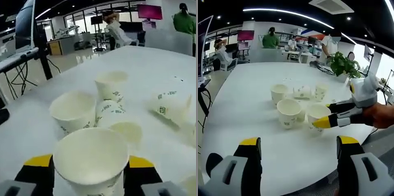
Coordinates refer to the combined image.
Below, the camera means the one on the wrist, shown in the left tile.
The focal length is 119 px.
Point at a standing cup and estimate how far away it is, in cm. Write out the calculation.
Location: (74, 111)
Endpoints: (52, 117), (95, 104)
Apparent size = sqrt((95 - 52)**2 + (117 - 104)**2) = 45 px
True size ~ 6.6 cm
Depth = focal length * true size / apparent size = 119 * 6.6 / 45 = 17.5 cm
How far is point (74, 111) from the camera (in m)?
0.188
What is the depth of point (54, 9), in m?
4.758
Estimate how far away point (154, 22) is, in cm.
193.4
